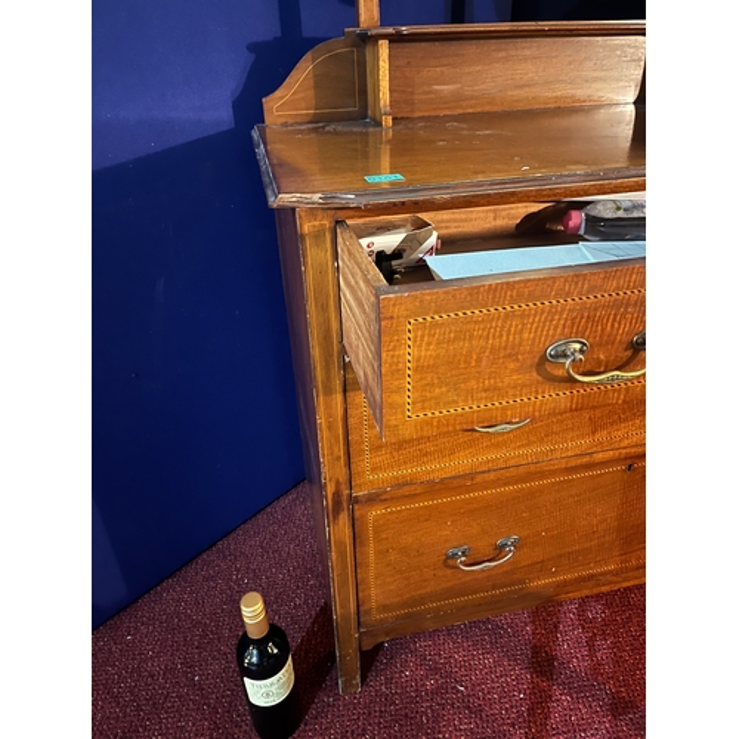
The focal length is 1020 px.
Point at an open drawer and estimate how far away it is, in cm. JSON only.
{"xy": [488, 328], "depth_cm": 136.3}
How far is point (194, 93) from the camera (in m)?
1.922
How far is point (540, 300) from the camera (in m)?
1.364
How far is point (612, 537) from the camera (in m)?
1.932
